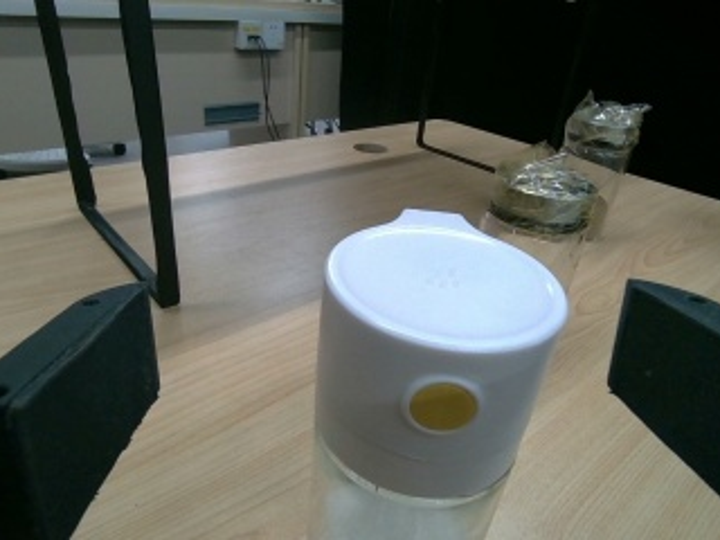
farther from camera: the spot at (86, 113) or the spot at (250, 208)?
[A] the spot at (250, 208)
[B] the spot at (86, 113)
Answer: B
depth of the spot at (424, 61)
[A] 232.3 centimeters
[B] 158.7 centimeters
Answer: B
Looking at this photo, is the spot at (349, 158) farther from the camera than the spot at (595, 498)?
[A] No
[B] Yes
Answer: B
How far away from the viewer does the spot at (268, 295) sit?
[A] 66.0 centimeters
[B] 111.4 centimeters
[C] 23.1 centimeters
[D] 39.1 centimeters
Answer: D
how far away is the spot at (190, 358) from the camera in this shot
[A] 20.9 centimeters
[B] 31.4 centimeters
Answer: B
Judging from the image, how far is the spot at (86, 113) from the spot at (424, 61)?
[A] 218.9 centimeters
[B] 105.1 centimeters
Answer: B
